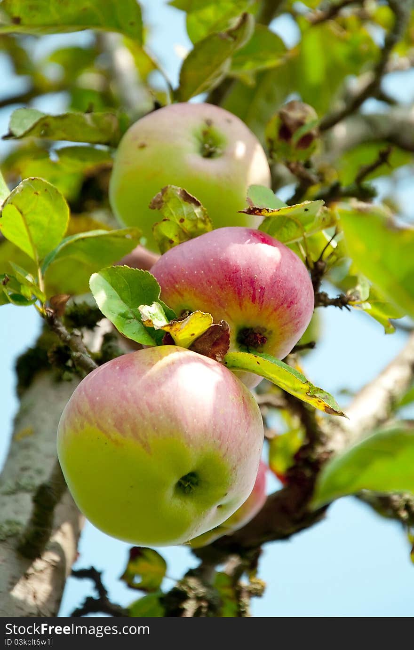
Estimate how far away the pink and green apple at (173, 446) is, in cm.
77.8
